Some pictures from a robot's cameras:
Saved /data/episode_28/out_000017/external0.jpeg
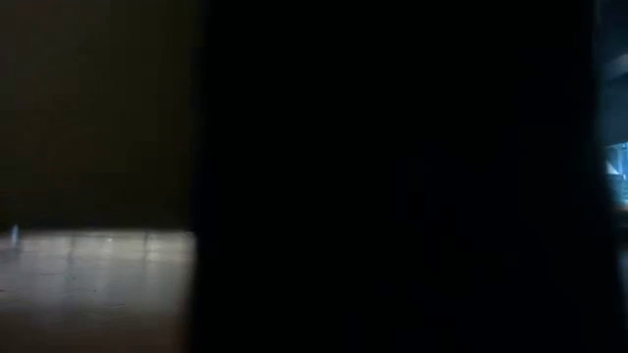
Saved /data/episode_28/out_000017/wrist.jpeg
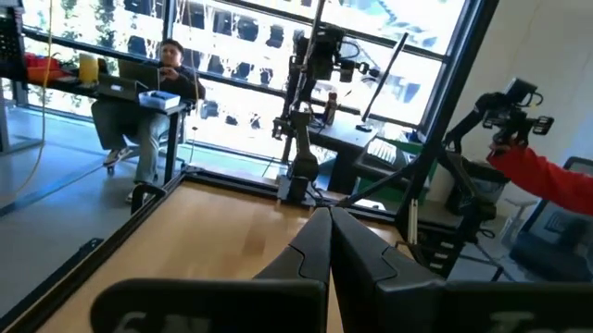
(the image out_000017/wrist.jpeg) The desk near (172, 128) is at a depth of 2.33 m.
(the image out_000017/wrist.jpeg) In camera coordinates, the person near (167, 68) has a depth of 2.29 m.
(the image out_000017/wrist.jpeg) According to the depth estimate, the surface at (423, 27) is 3.18 m from the camera.
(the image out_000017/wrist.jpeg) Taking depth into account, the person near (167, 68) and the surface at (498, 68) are 2.92 m apart.
